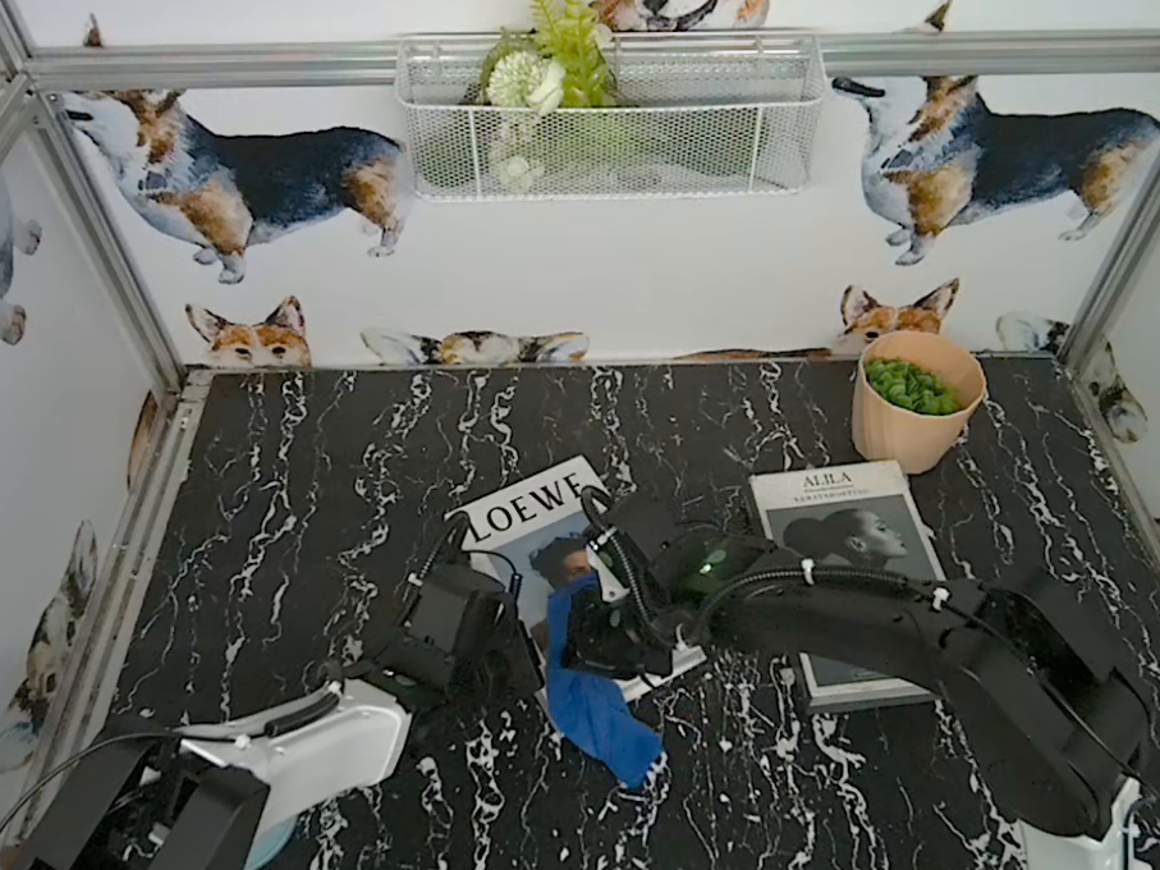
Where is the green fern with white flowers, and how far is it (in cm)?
(562, 63), 83.2 cm
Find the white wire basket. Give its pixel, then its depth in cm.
(692, 110), 85.5 cm
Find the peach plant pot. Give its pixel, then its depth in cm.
(916, 394), 105.7 cm
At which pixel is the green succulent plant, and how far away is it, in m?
(911, 385), 1.062 m
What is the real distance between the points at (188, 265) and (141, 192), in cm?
10.4
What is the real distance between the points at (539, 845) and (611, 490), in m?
0.409
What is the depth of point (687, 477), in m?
1.127
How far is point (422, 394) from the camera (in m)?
1.219
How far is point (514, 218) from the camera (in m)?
1.122
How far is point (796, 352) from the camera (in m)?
1.293
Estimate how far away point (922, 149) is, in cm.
106.0
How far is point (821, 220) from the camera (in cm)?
112.1
